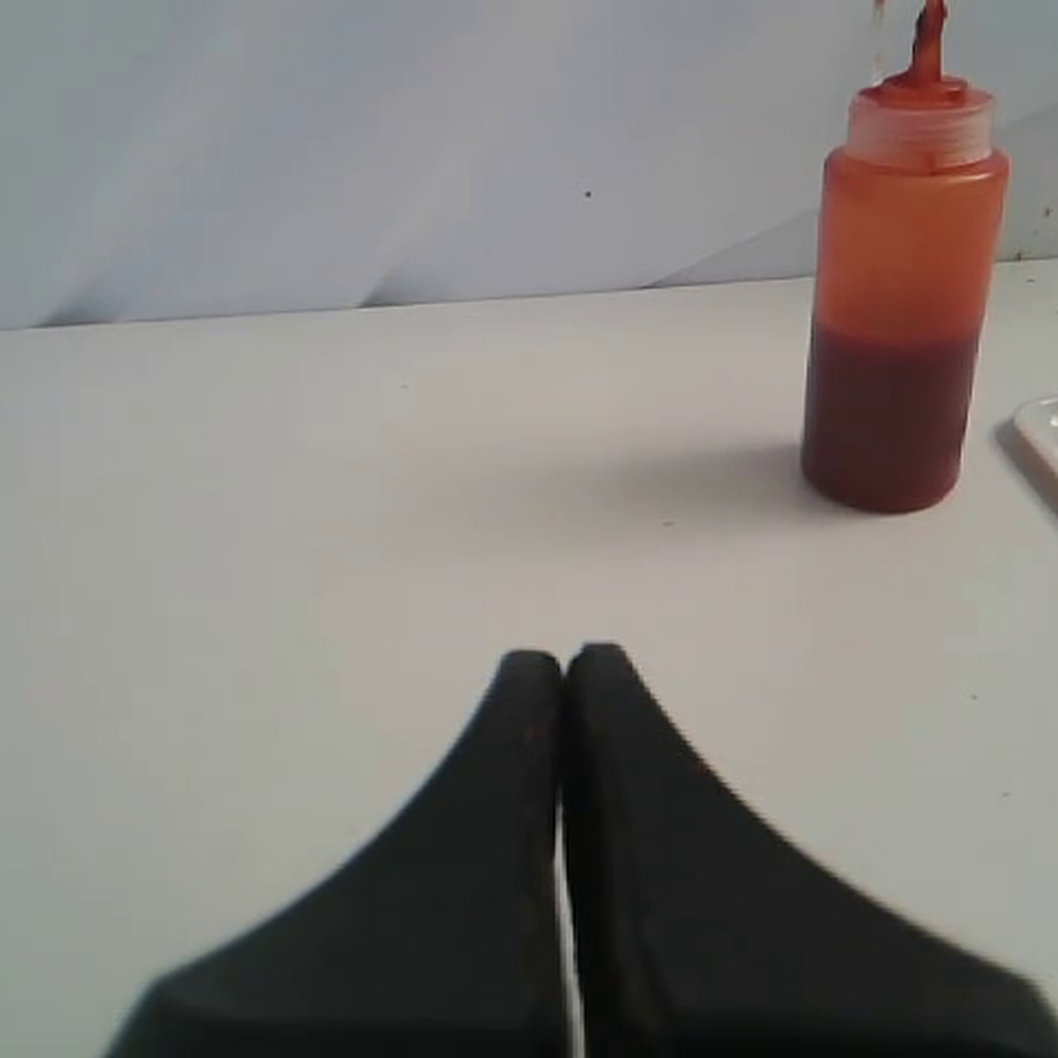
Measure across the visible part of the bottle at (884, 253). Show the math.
True size ≈ 6.4 cm
Opposite edges: (819, 245), (990, 267)
Apparent size = √((990 - 819)² + (267 - 245)²) = 172 px
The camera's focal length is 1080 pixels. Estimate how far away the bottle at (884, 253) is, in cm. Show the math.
Depth = focal length × true size / apparent size = 1080 × 6.4 / 172 = 40.2 cm
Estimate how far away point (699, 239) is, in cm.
67.5
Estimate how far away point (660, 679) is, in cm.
37.8
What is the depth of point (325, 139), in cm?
62.1
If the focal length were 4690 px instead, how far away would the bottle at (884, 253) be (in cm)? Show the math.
Depth = focal length × true size / apparent size = 4690 × 6.4 / 172 = 174.5 cm
